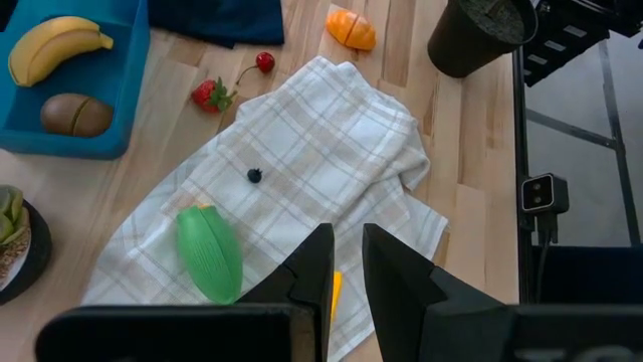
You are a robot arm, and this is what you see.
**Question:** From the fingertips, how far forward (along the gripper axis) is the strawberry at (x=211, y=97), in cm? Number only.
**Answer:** 26.4

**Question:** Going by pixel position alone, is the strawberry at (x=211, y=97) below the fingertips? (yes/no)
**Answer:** No

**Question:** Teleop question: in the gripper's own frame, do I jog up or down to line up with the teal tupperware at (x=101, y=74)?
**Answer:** up

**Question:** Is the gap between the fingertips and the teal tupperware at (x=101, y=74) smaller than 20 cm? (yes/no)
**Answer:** No

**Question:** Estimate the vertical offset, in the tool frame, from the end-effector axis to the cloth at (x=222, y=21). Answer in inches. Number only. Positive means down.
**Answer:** -4.2

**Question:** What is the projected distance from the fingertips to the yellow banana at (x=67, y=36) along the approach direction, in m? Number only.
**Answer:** 0.250

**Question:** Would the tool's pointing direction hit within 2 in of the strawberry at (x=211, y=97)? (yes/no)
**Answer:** No

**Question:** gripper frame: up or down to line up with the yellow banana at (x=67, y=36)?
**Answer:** up

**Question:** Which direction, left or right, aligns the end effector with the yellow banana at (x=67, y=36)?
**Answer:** left

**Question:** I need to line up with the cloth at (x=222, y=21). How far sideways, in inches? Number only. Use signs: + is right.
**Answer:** -5.3

